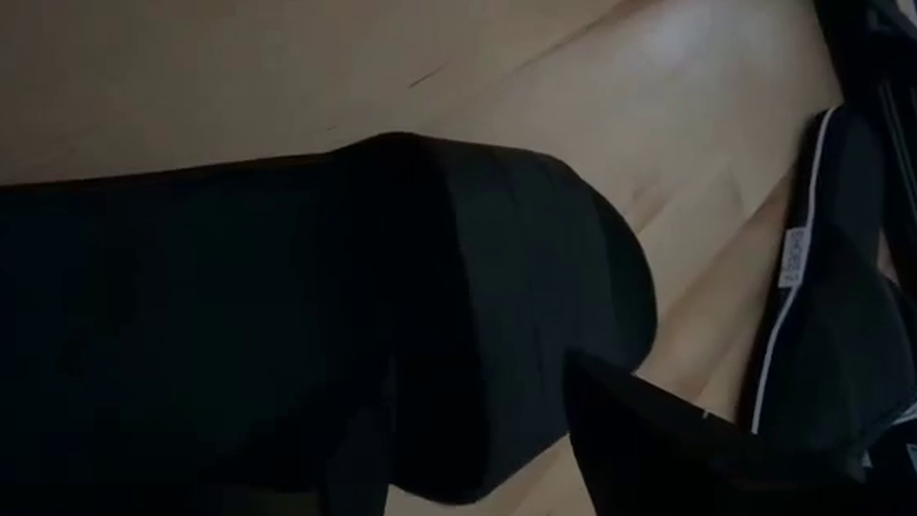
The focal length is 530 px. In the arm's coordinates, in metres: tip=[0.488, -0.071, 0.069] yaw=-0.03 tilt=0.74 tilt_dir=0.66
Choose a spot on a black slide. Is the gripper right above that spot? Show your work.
Black slide: at (835, 372)
Spot straight below the gripper: (455, 376)
Offset right in the image: about 0.278 m
Offset up in the image: about -0.011 m
Image right, in the arm's axes = (cos(yaw), sin(yaw)) = (cos(-0.03), sin(-0.03)) = (1.000, -0.030)
Image up, in the arm's axes = (-sin(yaw), cos(yaw)) = (0.030, 1.000)
Move = offset right * image right + offset up * image up = 0.278 * (1.000, -0.030) + (-0.011) * (0.030, 1.000) = (0.278, -0.019) m
Goal = tip + move = (0.488, -0.071) + (0.278, -0.019) = (0.766, -0.090) m
Distance to move = sqrt(0.278^2 + (-0.019)^2) = 0.279 m
Lined up (within 0.02 m)? 0.279 >= 0.02, so no
